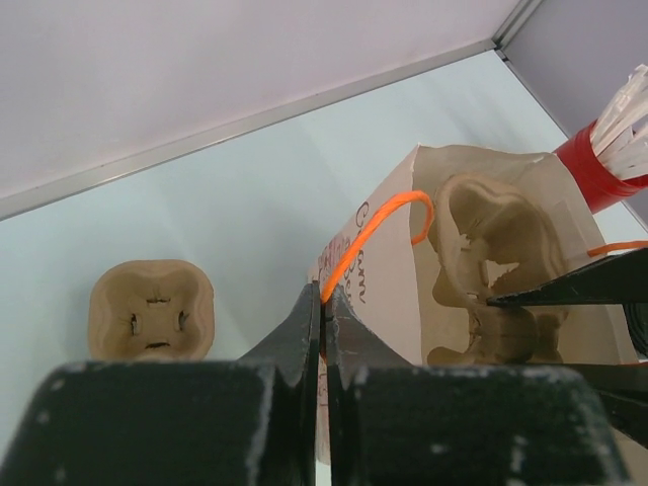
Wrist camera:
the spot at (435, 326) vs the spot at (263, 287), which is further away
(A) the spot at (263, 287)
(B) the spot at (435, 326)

A

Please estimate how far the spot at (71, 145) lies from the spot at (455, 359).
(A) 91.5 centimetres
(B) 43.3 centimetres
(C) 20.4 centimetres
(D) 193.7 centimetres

B

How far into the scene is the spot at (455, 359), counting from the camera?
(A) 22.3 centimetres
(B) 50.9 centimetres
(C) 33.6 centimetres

A

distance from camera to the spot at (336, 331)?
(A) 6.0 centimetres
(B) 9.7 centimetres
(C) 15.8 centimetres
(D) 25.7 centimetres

B

